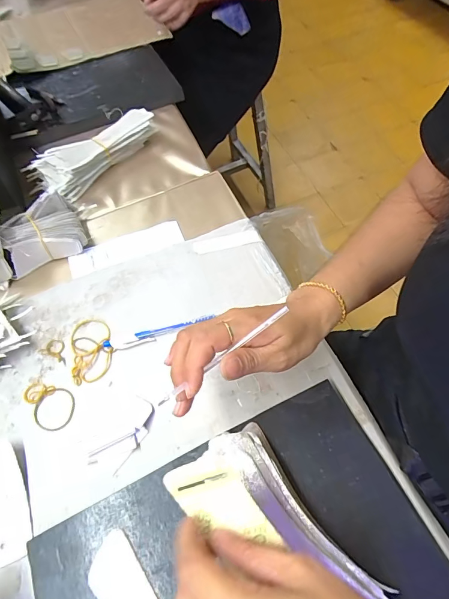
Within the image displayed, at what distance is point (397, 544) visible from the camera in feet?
0.99

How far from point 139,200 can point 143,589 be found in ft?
1.49

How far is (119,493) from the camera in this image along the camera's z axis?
0.34m

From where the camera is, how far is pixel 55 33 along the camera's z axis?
73.6 cm

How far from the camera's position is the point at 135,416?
15.22 inches

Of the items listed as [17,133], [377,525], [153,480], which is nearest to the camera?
[377,525]

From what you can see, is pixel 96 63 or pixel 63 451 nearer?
pixel 63 451

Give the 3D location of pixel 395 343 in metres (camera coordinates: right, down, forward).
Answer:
(0.195, 0.050, 0.432)

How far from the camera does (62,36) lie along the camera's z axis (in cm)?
73.6

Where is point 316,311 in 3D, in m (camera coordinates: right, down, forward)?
(0.079, 0.010, 0.325)

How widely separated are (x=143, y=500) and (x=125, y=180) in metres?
0.44

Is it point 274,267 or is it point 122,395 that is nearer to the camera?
point 122,395

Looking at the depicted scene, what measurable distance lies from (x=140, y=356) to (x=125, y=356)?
0.02 m

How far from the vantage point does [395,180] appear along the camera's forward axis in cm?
146.9

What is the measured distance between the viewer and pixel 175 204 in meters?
0.54

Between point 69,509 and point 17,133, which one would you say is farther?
point 17,133

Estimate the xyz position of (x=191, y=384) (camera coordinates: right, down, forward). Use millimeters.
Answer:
(-23, 60, 267)

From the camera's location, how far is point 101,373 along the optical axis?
16.40 inches

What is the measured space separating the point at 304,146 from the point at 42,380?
4.933ft

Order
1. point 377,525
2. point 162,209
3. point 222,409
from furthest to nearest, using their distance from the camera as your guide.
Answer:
1. point 162,209
2. point 222,409
3. point 377,525

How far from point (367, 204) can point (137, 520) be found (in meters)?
1.37

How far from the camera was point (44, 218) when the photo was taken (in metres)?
0.48

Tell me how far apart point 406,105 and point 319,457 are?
178.0cm
